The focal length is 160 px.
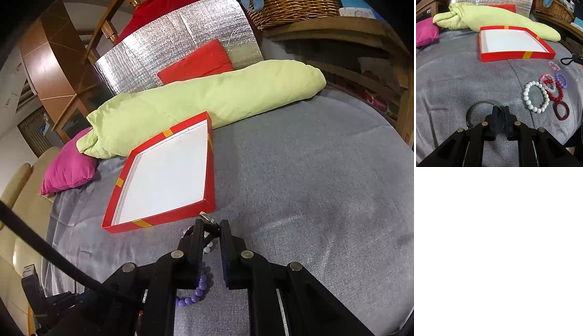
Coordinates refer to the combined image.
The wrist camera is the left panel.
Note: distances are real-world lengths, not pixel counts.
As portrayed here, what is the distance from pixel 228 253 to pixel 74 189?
79.6cm

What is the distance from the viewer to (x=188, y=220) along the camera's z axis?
0.228 m

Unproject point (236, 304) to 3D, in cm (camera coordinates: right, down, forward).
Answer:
(2.8, 12.8, 13.0)

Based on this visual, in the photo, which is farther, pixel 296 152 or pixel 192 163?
pixel 192 163

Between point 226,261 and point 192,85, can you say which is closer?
point 226,261

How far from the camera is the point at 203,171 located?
0.273 meters

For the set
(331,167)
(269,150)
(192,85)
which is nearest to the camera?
(331,167)

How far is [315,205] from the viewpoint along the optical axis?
6.47 inches

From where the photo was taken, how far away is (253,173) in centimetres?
23.9

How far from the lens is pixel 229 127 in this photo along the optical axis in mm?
366

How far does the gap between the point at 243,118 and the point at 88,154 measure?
0.592 m

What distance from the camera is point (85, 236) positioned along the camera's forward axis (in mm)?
329

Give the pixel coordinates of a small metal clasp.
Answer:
(207, 217)

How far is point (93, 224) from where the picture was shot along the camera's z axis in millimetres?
345

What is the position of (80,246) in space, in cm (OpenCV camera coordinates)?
(-36.1, 18.0, 30.8)

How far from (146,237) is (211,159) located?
176 mm

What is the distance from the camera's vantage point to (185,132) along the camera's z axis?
403mm

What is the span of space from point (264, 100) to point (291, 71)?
113 mm
